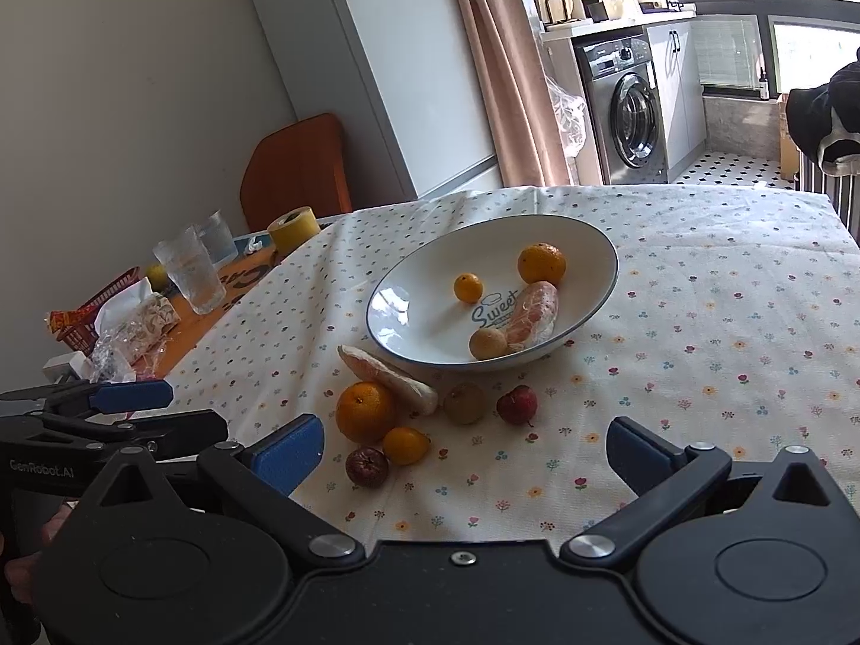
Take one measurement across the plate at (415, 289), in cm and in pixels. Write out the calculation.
Real size ~ 19.9 cm
Opposite edges: (373, 337), (616, 253)
Size in the image = sqrt((616 - 373)**2 + (337 - 253)**2) = 257 px
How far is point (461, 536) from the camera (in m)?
0.216
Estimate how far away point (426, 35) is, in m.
1.033
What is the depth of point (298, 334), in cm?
44.1
